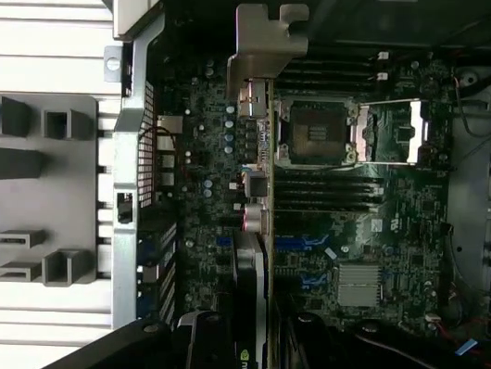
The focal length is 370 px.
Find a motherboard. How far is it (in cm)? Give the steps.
Position in the image: (358, 224)
Edges: (164, 193), (447, 196)
Size in the image = sqrt((447 - 164)^2 + (196 - 193)^2) = 283 px
Physical size ≈ 29.8 cm
Depth = focal length * physical size / size in the image = 370 * 29.8 / 283 = 39.0 cm
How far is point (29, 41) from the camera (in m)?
0.397
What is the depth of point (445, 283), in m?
0.389
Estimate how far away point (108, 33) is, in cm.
39.6
